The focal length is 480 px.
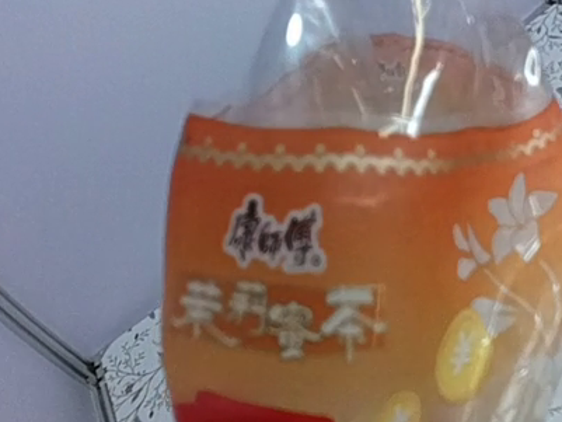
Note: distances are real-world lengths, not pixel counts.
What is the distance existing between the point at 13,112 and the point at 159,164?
218mm

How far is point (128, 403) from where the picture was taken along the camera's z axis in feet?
2.041

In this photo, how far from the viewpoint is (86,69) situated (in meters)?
0.565

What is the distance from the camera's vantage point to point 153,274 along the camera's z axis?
0.734 m

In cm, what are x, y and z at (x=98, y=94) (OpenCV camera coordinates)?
(-24.2, -14.6, 58.6)

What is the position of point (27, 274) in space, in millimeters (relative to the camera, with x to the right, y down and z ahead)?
(-375, 99, 639)

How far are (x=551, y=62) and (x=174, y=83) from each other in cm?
62.1

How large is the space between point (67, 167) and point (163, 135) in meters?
0.141

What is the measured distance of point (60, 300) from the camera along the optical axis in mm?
681

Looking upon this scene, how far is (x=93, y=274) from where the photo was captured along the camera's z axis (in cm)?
68.7

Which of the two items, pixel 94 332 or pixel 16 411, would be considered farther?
pixel 94 332

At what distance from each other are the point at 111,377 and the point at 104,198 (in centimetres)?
26.9

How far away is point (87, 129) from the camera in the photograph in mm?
598

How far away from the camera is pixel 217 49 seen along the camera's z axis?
62.9cm

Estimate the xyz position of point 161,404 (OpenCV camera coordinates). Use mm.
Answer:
(-162, 258, 595)

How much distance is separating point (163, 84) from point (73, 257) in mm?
283

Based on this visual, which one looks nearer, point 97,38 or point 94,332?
point 97,38

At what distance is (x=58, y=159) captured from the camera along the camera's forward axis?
0.596m

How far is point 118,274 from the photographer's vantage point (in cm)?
70.8

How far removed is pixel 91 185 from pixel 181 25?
24.9 cm
